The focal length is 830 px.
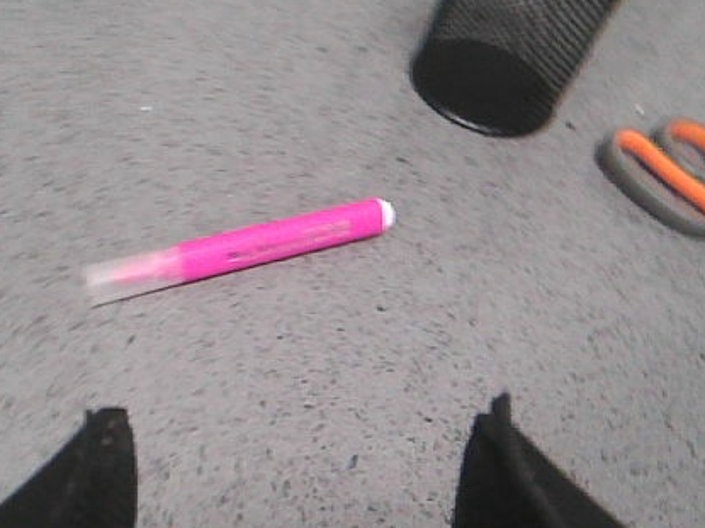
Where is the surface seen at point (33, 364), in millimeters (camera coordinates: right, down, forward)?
(-110, 34, 283)

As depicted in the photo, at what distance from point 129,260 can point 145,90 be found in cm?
11.4

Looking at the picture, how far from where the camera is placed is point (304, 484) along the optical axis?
0.919 ft

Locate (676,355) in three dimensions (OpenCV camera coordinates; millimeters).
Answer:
(133, 37, 356)

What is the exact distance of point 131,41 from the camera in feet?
1.332

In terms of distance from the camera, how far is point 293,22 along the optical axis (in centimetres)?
44.8

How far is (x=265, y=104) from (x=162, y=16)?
0.081 meters

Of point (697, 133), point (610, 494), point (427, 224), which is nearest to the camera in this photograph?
point (610, 494)

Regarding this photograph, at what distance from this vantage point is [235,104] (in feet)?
1.292

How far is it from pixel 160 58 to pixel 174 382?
7.22 inches

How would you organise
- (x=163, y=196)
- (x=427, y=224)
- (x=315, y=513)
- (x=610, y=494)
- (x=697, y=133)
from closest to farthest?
(x=315, y=513)
(x=610, y=494)
(x=163, y=196)
(x=427, y=224)
(x=697, y=133)

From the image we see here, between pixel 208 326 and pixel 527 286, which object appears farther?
pixel 527 286

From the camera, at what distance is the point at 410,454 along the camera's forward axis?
297 millimetres

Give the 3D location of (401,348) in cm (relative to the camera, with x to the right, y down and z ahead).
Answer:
(1.9, 3.3, 32.5)

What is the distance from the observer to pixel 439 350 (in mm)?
329

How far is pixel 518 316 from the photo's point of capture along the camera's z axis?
0.349m

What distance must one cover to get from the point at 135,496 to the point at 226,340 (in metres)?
0.201

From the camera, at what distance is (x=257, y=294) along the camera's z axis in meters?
0.326

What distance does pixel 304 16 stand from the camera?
45.5cm

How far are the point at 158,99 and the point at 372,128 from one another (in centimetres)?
10.4

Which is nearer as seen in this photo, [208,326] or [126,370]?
[126,370]

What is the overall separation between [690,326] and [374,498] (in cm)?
17.0
